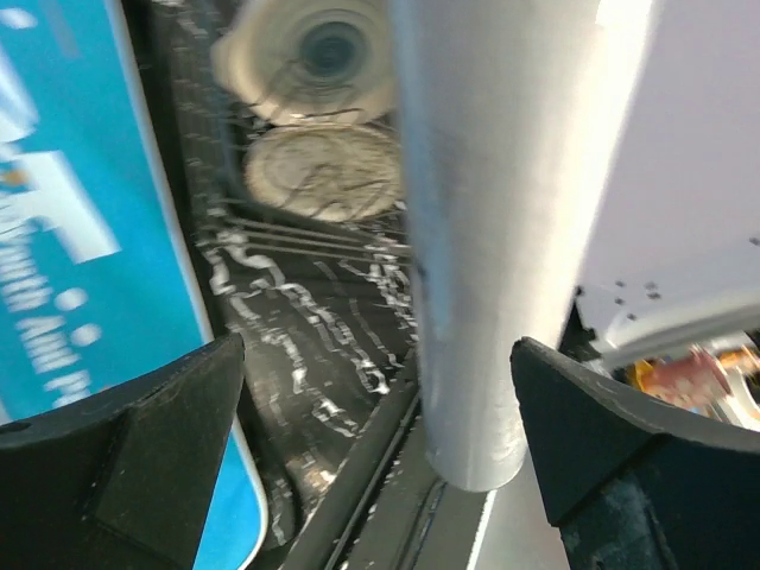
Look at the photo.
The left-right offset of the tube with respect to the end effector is two inches to the right.
